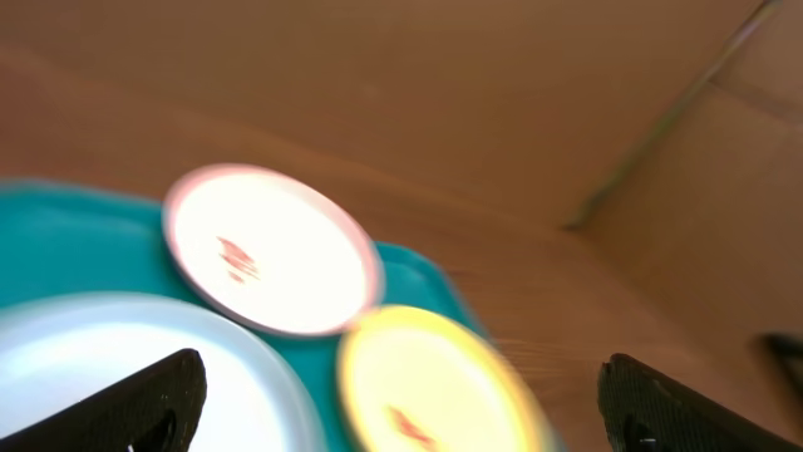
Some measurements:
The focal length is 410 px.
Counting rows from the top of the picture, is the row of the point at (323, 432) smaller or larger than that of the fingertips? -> larger
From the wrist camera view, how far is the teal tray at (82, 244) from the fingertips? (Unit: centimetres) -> about 29.2 cm
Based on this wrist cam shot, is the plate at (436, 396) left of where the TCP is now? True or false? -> false
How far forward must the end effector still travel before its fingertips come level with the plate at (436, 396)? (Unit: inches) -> about 6.8 in
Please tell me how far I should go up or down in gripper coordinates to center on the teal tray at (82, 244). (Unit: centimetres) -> 6.2 cm down
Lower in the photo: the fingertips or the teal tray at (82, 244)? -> the fingertips
